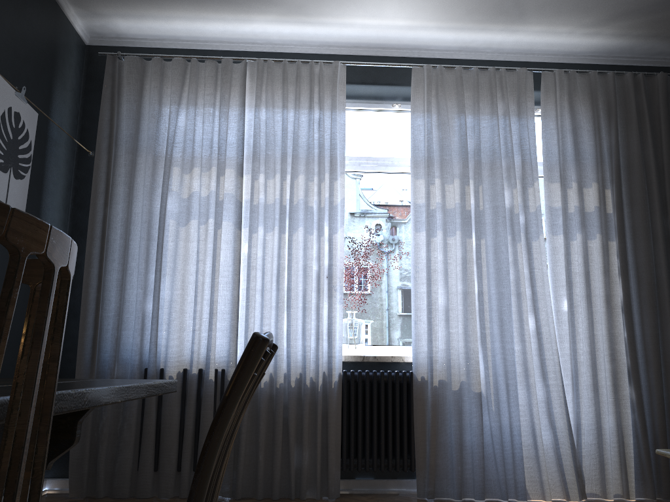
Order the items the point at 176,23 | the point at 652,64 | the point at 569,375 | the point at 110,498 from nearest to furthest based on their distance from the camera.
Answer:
the point at 110,498 < the point at 569,375 < the point at 176,23 < the point at 652,64

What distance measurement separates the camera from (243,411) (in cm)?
105

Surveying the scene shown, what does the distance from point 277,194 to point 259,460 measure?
1631mm

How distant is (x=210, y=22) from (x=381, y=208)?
1.70m

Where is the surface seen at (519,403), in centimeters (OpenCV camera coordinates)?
(112, 87, 352)

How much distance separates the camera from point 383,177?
419cm

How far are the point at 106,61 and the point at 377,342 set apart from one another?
259cm

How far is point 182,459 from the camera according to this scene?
3.40 meters

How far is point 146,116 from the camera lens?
381cm

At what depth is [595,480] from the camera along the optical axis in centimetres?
350

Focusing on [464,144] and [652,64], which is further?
[652,64]

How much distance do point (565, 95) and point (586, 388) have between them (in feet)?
6.41

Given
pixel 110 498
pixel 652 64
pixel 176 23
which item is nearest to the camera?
pixel 110 498

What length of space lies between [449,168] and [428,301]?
884mm

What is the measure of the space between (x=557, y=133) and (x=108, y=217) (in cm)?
300

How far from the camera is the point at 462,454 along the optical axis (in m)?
3.48

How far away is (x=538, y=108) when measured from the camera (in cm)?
433

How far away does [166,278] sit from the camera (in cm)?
363

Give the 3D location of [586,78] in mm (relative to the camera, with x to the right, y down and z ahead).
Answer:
(1728, -1248, 3986)

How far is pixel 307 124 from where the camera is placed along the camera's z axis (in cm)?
382

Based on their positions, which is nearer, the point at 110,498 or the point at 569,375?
the point at 110,498

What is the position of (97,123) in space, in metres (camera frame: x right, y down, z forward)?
(-1.61, -0.93, 3.94)

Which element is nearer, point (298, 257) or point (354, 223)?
point (298, 257)
